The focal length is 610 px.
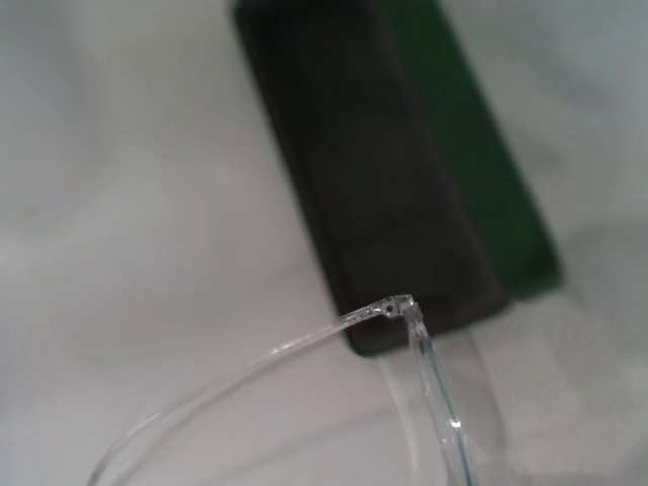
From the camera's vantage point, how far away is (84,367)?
25.9 centimetres

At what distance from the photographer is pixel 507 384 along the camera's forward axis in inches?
9.57

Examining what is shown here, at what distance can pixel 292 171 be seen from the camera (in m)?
0.275

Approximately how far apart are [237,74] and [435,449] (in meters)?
0.189

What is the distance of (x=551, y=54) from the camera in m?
0.283

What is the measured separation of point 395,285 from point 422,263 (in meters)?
0.015

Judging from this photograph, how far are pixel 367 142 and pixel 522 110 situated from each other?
0.233 feet

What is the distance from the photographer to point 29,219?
0.280m

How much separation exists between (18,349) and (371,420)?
5.99 inches

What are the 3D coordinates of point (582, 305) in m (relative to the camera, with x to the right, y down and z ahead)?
(0.102, 0.025, 0.250)

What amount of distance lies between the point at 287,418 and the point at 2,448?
0.386 feet

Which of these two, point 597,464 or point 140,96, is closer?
point 597,464

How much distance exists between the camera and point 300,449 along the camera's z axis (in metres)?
0.242

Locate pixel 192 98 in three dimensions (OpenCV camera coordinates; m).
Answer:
(-0.065, -0.069, 0.292)

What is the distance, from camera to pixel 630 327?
0.246 m

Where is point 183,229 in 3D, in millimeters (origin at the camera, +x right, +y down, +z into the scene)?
(-65, -7, 271)

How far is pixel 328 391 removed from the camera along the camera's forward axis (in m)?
0.247

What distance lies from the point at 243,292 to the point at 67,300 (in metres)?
0.077

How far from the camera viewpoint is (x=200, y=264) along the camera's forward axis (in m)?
0.266
